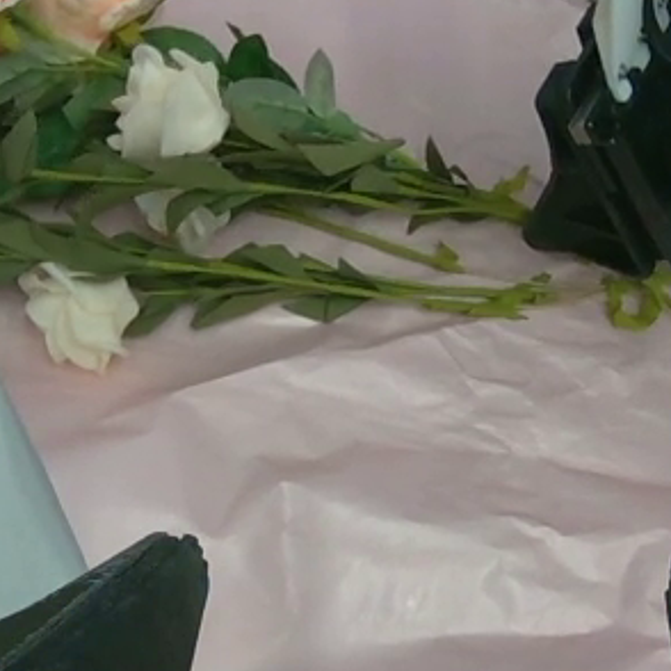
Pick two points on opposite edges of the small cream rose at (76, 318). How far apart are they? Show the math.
Actual span ≈ 3.7 cm
Endpoints: (25, 307), (123, 328)
Apparent span = √((123 - 25)² + (328 - 307)²) = 100 px
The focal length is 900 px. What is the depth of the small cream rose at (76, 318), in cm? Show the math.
Depth = focal length × actual span / apparent span = 900 × 3.7 / 100 = 33.3 cm
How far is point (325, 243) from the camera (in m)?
0.411
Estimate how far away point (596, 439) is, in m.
0.416
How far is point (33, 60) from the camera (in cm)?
32.7
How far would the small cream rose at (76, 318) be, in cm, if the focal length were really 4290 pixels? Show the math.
Depth = focal length × actual span / apparent span = 4290 × 3.7 / 100 = 158.7 cm
